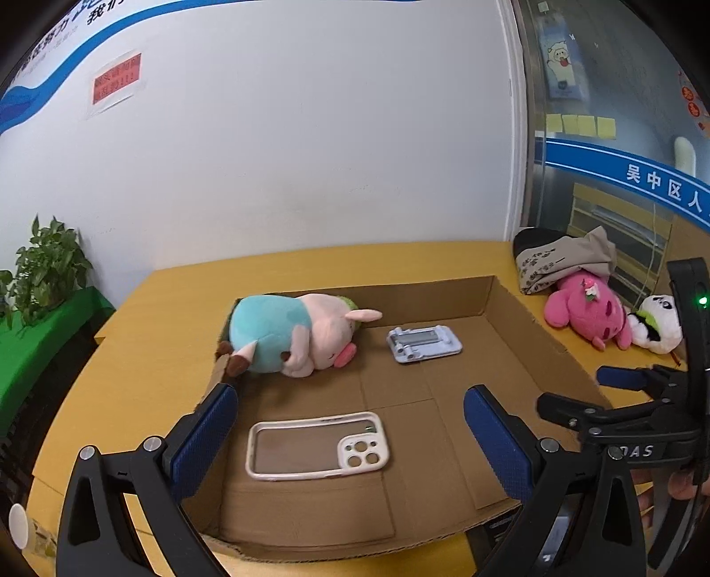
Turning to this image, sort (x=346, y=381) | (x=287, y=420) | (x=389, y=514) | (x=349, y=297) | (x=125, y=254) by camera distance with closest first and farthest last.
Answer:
1. (x=389, y=514)
2. (x=287, y=420)
3. (x=346, y=381)
4. (x=349, y=297)
5. (x=125, y=254)

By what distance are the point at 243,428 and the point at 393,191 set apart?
76.1 centimetres

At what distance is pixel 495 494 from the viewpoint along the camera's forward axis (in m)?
0.202

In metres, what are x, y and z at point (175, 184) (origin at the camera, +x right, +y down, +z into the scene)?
(-0.543, -0.376, 0.653)

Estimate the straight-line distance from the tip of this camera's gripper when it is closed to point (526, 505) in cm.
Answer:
9.9

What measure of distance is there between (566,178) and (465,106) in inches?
17.22

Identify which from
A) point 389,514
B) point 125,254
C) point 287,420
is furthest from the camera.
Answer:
point 125,254

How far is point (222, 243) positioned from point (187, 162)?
29.2 centimetres

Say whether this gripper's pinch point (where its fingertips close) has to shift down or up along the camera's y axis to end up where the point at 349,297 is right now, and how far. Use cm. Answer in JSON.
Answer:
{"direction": "up", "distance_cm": 4.9}

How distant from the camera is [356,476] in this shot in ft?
0.787

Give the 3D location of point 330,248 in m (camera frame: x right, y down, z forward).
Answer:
(-0.064, -0.184, 0.849)

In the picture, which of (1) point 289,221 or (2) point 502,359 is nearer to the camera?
(2) point 502,359

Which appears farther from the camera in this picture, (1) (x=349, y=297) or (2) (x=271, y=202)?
(2) (x=271, y=202)

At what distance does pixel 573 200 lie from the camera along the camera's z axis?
66.2cm

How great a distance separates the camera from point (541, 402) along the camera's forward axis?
0.458ft

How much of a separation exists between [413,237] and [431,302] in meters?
0.495

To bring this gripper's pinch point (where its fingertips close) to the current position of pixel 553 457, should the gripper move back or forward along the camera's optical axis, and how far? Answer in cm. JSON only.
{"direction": "back", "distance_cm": 7.5}

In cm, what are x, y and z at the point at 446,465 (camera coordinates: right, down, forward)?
(10.2, 17.0, 24.3)

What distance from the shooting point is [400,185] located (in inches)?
30.88

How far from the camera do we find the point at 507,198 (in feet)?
2.786

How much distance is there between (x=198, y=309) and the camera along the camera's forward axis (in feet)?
1.789

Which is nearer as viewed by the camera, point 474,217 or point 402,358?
point 402,358

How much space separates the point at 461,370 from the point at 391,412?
129mm

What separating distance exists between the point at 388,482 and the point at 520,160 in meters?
1.070

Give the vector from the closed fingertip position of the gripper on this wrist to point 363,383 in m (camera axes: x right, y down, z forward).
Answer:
(0.017, 0.069, 0.225)

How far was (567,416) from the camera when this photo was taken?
11.3cm

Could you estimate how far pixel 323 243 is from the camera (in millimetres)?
848
